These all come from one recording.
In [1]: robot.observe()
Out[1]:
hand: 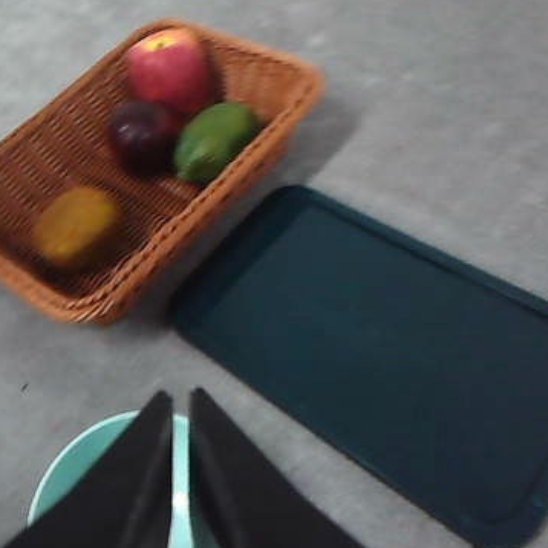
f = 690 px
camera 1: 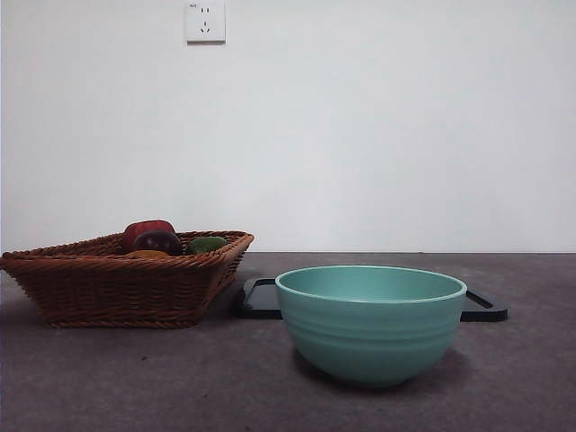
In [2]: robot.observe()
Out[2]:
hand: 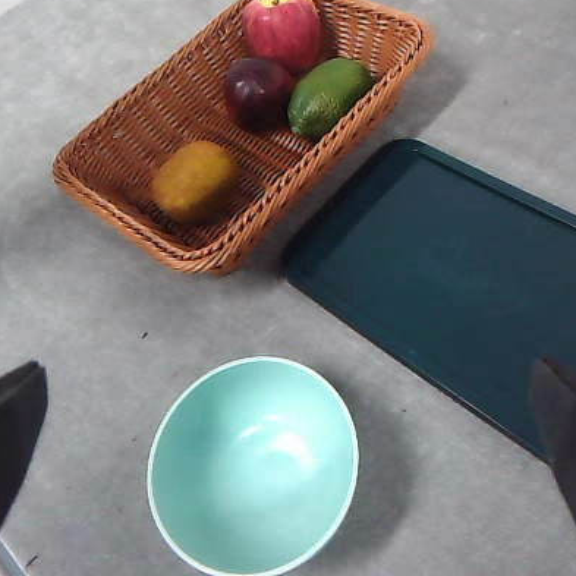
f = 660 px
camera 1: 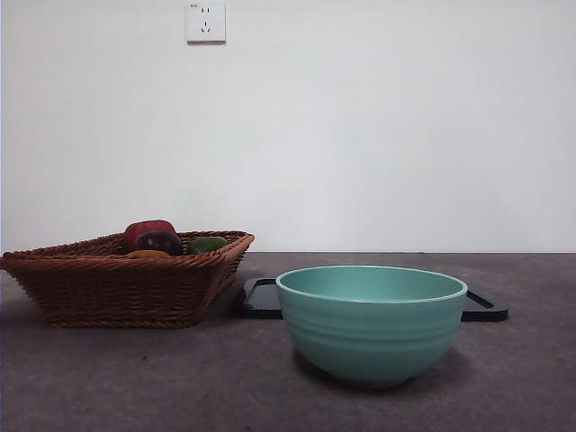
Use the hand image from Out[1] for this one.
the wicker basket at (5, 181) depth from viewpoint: 57.4 centimeters
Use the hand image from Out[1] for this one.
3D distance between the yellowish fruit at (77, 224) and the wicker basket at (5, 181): 10.3 centimeters
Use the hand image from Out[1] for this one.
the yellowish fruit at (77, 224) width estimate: 6.9 centimeters
